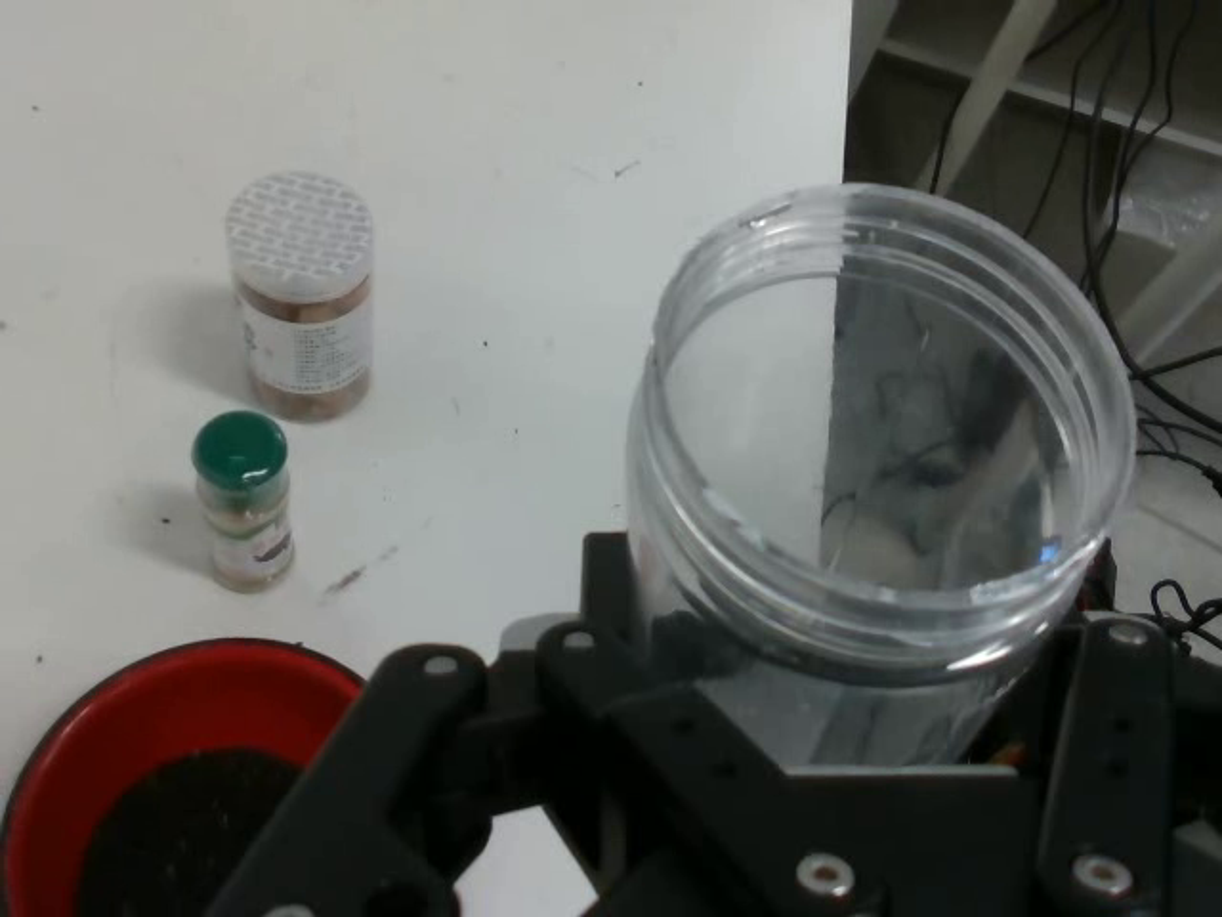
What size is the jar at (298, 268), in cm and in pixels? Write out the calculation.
True span ≈ 12.7 cm
Endpoints: (298, 172), (298, 419)
Span in the image = 419 − 172 = 247 px
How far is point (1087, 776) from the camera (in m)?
0.111
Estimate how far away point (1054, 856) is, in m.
0.099
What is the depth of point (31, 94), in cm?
67.0
